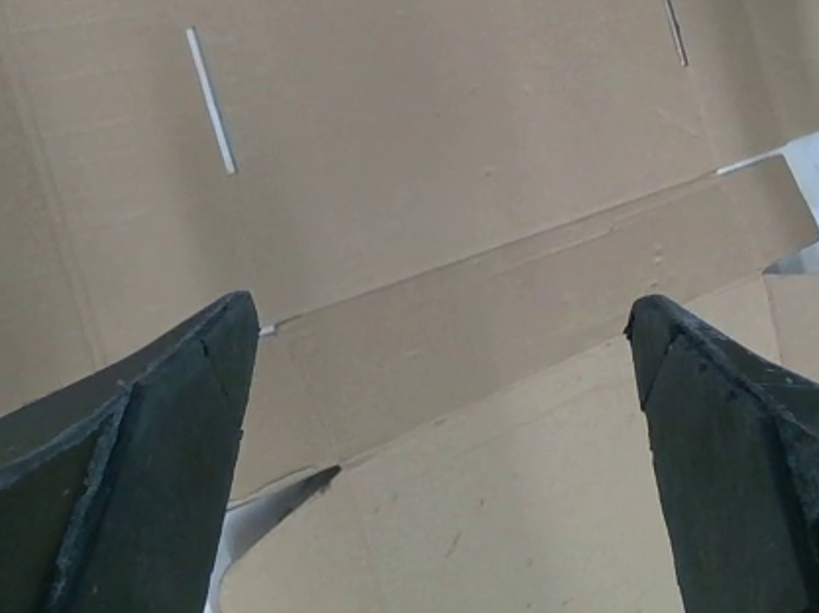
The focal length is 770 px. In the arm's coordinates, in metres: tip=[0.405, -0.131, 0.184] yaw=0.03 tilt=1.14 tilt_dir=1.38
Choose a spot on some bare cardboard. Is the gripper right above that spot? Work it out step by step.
Bare cardboard: at (488, 551)
Where the gripper would land: (274, 350)
Gap right in the picture ≈ 0.098 m
Gap up in the picture ≈ -0.083 m
Picture right, in the arm's axes = (cos(yaw), sin(yaw)) = (cos(0.03), sin(0.03)) = (1.000, 0.030)
Picture up, in the arm's axes = (-sin(yaw), cos(yaw)) = (-0.030, 1.000)
Move = gap right × picture right + gap up × picture up = 0.098 × (1.000, 0.030) + (-0.083) × (-0.030, 1.000) = (0.100, -0.080) m
New position = tip + move = (0.405, -0.131) + (0.100, -0.080) = (0.505, -0.211) m
Length of the move = √(0.100² + (-0.080)²) = 0.128 m
Lined up (within 0.02 m)? 0.128 ≥ 0.02, so no
